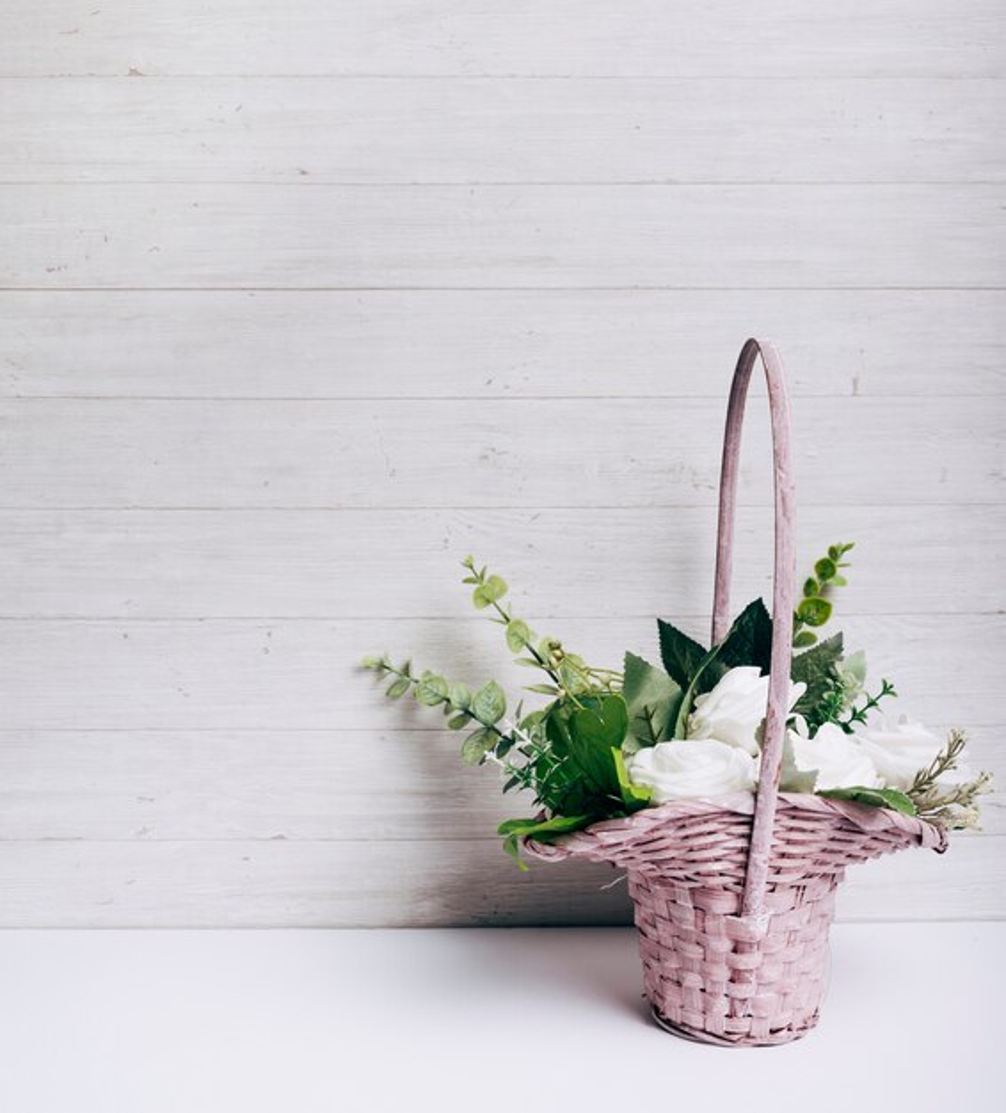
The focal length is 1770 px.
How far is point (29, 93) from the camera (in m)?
1.147
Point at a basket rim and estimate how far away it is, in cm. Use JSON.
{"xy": [740, 808], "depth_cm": 91.5}
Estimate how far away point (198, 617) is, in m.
1.156
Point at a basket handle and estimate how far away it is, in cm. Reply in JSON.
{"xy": [777, 591], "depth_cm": 91.9}
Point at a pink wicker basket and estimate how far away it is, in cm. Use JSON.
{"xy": [745, 847], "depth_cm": 92.0}
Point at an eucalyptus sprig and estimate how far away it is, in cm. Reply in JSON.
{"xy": [534, 646], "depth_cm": 114.5}
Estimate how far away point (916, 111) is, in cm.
114.9
